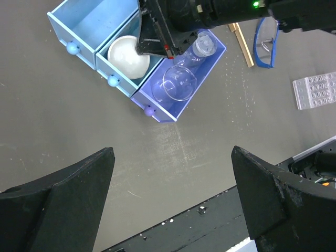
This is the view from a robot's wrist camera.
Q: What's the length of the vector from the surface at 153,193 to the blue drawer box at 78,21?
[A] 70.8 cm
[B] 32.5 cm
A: [B]
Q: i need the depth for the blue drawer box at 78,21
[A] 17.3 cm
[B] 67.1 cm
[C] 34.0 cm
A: [C]
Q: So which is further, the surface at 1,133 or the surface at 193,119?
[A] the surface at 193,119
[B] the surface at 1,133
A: [A]
